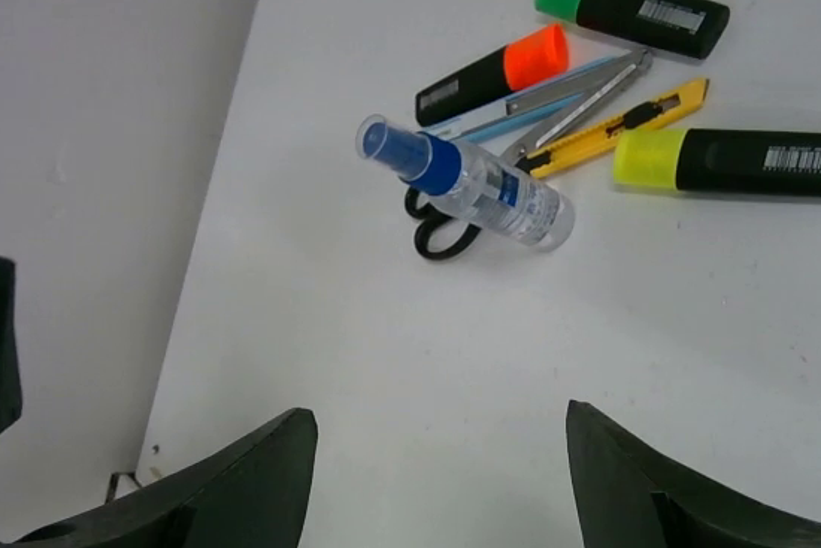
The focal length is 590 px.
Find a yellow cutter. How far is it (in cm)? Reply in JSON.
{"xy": [593, 142], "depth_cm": 30.0}
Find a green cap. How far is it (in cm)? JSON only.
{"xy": [566, 0], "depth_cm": 30.4}
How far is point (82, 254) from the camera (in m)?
0.535
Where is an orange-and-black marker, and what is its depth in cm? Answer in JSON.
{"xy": [536, 57], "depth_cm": 31.4}
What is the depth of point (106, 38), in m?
0.501
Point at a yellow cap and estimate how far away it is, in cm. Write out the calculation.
Position in the image: (645, 157)
Edges: (615, 153), (676, 159)
Apparent size = √((676 − 615)² + (159 − 153)²) = 61 px
True size ≈ 2.9 cm
Depth = focal length × true size ÷ apparent size = 590 × 2.9 ÷ 61 = 28.0 cm
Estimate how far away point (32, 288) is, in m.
0.514
